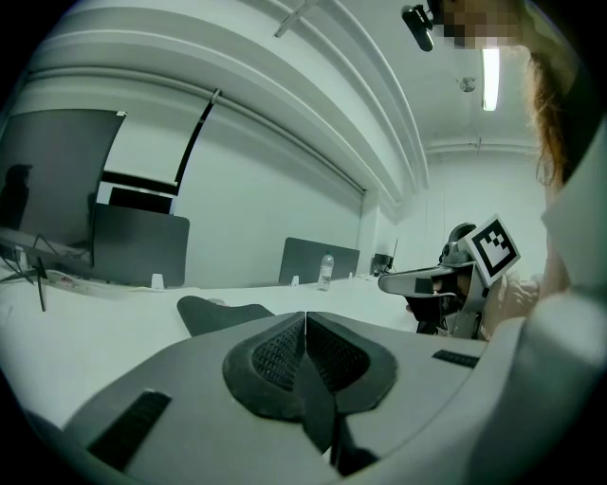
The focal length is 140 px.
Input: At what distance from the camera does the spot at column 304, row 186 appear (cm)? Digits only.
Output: 108
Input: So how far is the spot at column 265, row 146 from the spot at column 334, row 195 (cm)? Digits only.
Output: 77
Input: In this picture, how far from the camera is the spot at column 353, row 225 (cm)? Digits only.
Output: 161
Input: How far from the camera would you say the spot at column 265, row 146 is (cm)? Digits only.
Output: 82
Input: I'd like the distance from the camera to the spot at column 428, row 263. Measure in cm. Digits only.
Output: 177
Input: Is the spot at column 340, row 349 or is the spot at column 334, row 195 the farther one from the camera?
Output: spot at column 334, row 195
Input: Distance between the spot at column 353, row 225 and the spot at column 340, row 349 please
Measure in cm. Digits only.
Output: 165
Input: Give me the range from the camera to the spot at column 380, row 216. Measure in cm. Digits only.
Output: 166
